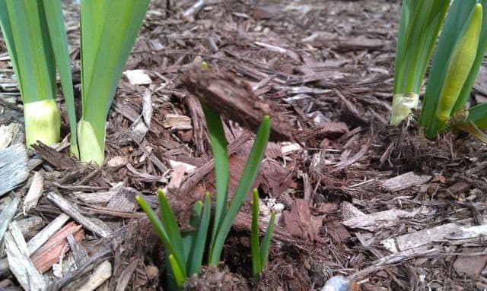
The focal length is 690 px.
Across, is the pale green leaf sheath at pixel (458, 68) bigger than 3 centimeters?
No.
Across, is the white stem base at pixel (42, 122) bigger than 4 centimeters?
No.
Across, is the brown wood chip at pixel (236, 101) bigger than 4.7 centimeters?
No.
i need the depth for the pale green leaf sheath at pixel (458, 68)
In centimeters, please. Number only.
46.3
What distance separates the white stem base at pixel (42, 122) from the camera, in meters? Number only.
0.459
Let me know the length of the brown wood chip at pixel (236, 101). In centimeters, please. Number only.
6.2
